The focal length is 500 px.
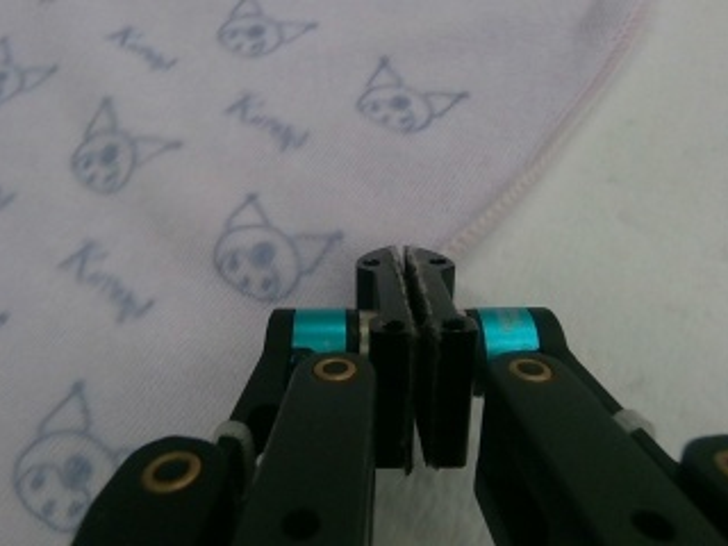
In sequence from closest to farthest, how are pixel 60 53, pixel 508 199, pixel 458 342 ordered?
pixel 458 342 < pixel 508 199 < pixel 60 53

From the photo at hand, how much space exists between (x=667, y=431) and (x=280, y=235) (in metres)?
0.096

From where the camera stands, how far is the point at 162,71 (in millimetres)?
149

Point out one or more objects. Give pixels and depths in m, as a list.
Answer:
- lilac printed terry towel (128,137): 0.138 m

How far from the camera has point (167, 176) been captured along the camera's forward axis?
0.434 feet

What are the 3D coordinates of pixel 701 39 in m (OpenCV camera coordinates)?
(0.103, -0.071, 0.153)

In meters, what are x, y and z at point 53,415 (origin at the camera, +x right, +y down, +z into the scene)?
(-0.068, 0.031, 0.105)

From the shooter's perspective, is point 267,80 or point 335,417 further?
point 267,80

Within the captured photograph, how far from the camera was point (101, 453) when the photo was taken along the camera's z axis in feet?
0.334

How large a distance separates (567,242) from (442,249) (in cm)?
3.1

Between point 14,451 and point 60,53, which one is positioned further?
point 60,53

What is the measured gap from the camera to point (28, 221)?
0.126 meters

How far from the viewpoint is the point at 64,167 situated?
134mm

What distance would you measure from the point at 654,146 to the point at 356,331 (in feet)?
0.348

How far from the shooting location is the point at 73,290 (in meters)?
0.118

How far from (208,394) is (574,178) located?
0.347ft

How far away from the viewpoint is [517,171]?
0.132m

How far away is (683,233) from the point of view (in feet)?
0.407
